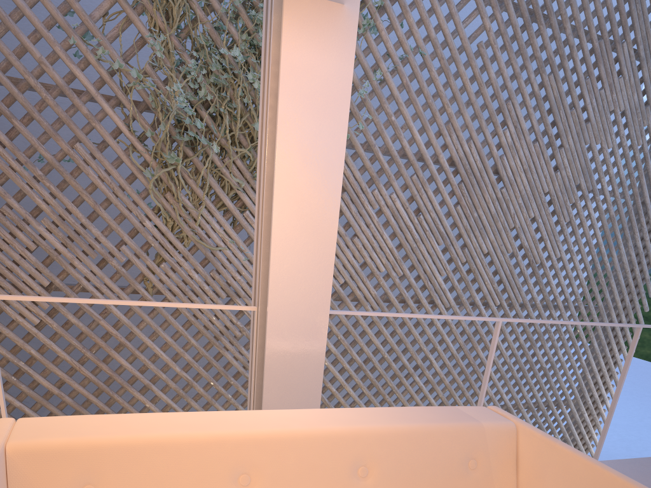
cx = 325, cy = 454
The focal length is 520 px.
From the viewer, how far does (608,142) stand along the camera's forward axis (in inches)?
132

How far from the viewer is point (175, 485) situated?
85 cm

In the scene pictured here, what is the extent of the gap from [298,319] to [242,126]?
1711mm

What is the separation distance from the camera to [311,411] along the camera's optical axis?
101 cm

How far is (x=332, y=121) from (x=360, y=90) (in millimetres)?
1842

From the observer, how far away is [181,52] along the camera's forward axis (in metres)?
2.19

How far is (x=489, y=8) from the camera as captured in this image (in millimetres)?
3829

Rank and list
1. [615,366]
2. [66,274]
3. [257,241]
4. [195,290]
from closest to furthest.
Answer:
[257,241] → [66,274] → [195,290] → [615,366]

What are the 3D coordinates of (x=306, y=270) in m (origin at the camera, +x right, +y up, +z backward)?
(-0.04, 0.41, -1.17)

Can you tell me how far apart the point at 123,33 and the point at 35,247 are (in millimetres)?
1934

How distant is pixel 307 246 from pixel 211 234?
62.6 inches

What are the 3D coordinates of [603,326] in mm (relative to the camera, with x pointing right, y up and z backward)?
(2272, 1040, -4272)

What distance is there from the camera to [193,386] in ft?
9.17

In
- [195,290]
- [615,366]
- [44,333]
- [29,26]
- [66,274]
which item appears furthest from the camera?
[615,366]

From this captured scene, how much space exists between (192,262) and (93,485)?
2.01 metres

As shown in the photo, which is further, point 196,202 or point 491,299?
point 491,299

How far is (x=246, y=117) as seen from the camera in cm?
238

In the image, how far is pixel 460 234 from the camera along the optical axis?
317 centimetres

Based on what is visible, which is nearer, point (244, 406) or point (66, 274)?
point (66, 274)

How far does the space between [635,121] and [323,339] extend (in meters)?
3.49

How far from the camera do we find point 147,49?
326cm

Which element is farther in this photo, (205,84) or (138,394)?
(138,394)

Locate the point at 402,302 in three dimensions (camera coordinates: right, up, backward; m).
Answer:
(0.49, 0.96, -3.28)
